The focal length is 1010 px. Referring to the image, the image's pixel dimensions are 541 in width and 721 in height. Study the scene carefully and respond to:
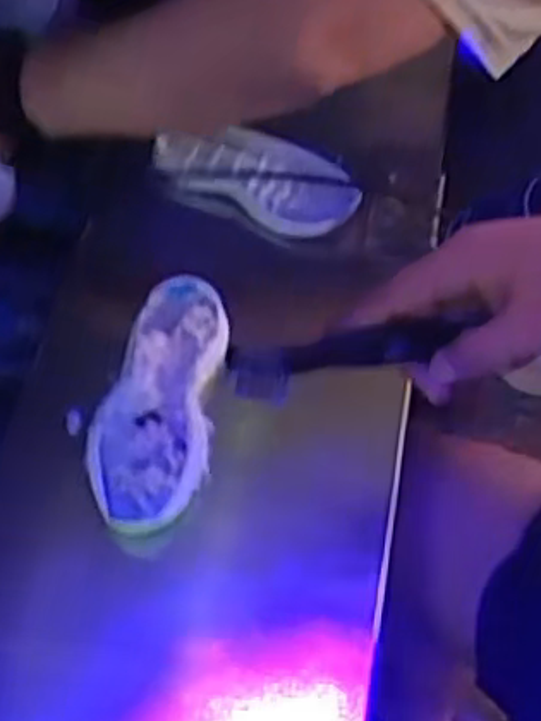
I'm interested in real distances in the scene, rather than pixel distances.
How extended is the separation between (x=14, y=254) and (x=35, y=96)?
18.4cm

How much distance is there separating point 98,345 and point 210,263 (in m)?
0.11

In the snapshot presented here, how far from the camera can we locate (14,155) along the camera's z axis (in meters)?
0.68

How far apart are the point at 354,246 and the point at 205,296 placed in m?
0.14

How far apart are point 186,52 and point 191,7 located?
0.03m

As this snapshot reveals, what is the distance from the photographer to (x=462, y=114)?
2.541ft

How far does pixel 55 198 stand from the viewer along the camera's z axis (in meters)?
0.75

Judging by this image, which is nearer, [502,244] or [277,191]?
[502,244]

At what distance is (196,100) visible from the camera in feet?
2.03

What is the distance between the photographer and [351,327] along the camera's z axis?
1.589ft

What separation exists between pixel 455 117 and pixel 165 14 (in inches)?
11.09

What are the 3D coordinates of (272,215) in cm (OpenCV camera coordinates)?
(0.1, -10.7, 73.9)

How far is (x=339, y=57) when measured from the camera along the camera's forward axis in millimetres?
596

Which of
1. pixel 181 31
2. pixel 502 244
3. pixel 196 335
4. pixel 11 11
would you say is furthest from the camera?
pixel 11 11

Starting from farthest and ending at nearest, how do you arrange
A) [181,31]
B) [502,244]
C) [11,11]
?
[11,11], [181,31], [502,244]

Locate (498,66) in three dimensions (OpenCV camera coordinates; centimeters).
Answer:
(14.9, -19.2, 65.5)

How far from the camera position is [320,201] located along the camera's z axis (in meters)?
0.71

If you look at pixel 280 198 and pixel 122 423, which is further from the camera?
pixel 280 198

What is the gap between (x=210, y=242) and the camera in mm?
796

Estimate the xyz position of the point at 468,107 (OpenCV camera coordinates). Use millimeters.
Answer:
(152, -195, 773)

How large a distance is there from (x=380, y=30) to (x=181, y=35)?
0.383ft

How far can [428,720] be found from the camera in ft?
3.93

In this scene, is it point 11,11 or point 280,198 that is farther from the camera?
point 11,11
